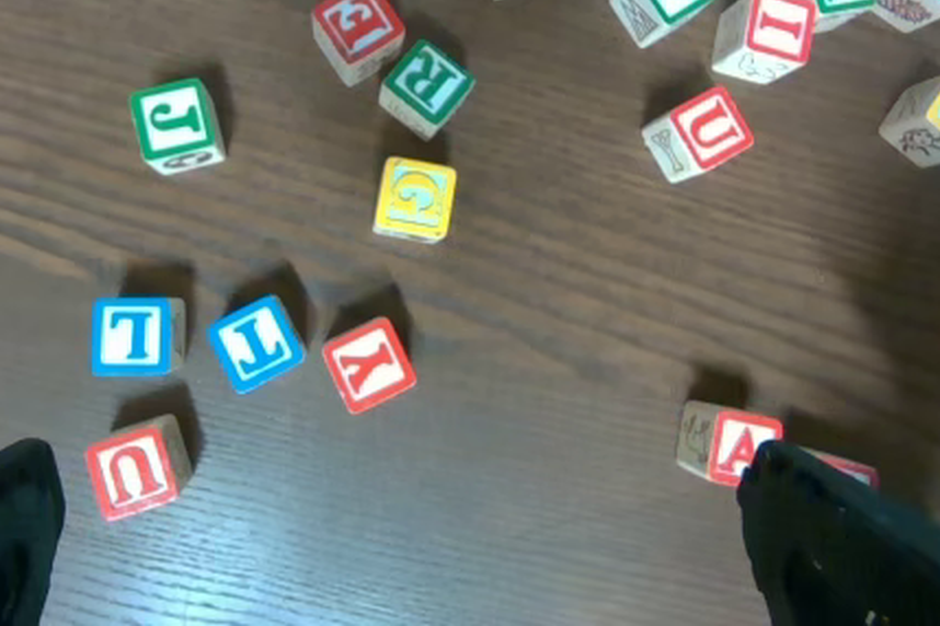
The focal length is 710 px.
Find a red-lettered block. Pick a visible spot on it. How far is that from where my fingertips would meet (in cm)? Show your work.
Where the fingertips would meet: at (388, 484), depth ≈ 9.5 cm
Red-lettered block: at (369, 362), depth ≈ 28.6 cm
Forward = object depth - fingertip depth = 28.6 - 9.5 = 19.1 cm
Right of the fingertips ≈ -1.0 cm
Down from the fingertips ≈ 1.8 cm
Total distance = √(forward² + right² + down²) = √(19.1² + (-1.0)² + 1.8²) = 19.2 cm
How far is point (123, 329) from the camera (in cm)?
28.0
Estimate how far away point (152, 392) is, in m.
0.31
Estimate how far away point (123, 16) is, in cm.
32.3
